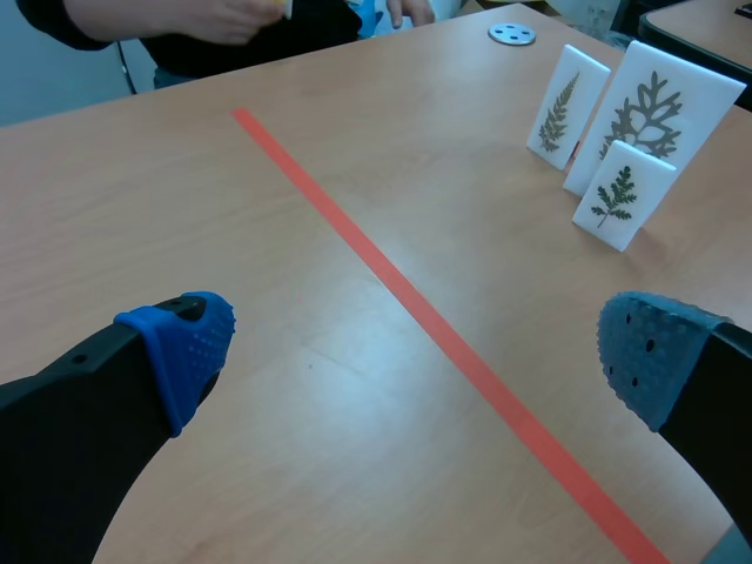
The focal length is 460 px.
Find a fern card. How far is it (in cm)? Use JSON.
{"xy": [563, 108], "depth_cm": 48.2}
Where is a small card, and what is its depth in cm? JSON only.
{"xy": [613, 195], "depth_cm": 41.2}
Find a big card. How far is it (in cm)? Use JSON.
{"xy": [648, 114], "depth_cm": 39.9}
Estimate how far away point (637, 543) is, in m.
0.275
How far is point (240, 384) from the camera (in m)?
0.325
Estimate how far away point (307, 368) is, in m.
0.338
